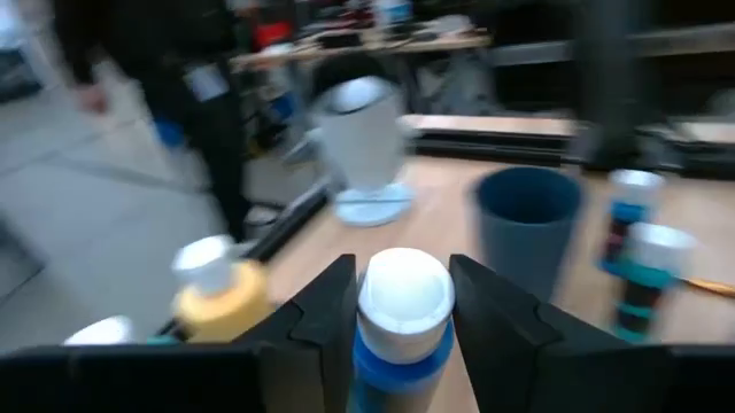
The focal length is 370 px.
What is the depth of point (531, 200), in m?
0.304
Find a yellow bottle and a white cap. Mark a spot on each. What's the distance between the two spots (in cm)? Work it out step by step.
Yellow bottle: pixel (221, 302), depth ≈ 20.5 cm
White cap: pixel (407, 288), depth ≈ 9.8 cm
Difference across the image ≈ 9.7 cm
Depth difference = 20.5 − 9.8 = 10.7 cm
Distance = √(difference across the image² + depth difference²) = √(9.7² + 10.7²) = 14.4 cm
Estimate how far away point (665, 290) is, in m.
0.260
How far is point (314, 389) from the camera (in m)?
0.059
